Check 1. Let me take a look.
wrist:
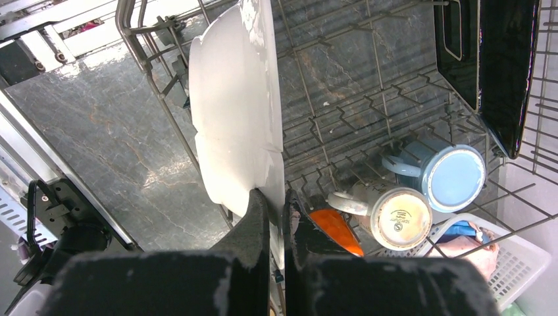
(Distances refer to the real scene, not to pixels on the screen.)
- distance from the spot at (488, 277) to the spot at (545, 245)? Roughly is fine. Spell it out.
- thirteen centimetres
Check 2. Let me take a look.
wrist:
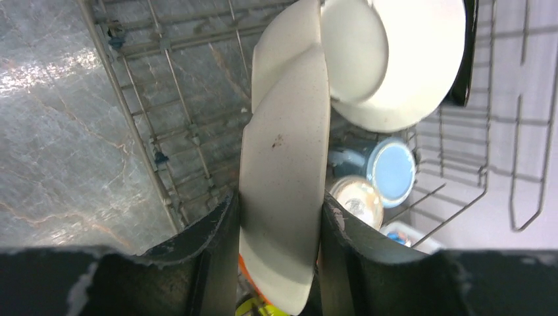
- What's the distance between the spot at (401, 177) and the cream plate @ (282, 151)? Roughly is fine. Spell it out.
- thirty-five centimetres
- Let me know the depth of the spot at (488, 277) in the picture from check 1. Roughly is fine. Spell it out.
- sixty-two centimetres
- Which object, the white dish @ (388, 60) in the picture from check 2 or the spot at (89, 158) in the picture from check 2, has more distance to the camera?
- the spot at (89, 158) in the picture from check 2
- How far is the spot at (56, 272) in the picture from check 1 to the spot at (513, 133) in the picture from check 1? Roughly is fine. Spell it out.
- forty-nine centimetres
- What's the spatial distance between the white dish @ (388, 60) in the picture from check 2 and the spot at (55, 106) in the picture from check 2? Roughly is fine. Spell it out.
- thirty-four centimetres
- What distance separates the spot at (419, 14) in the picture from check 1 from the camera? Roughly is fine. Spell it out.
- forty-one centimetres
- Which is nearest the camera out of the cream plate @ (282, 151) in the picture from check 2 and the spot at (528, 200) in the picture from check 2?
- the cream plate @ (282, 151) in the picture from check 2
